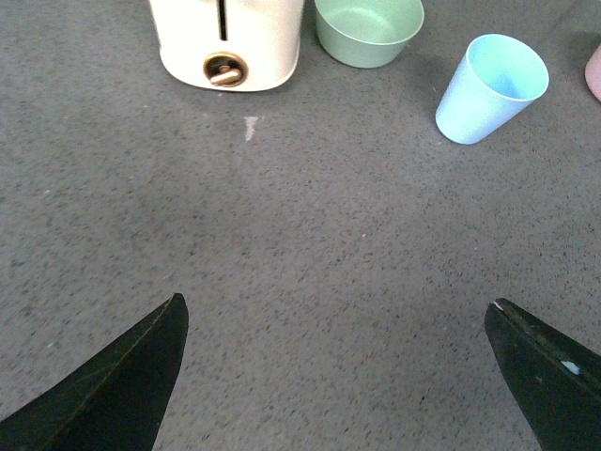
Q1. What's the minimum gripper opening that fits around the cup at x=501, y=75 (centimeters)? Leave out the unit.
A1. 7.0

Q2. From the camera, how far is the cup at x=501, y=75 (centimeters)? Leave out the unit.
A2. 36.5

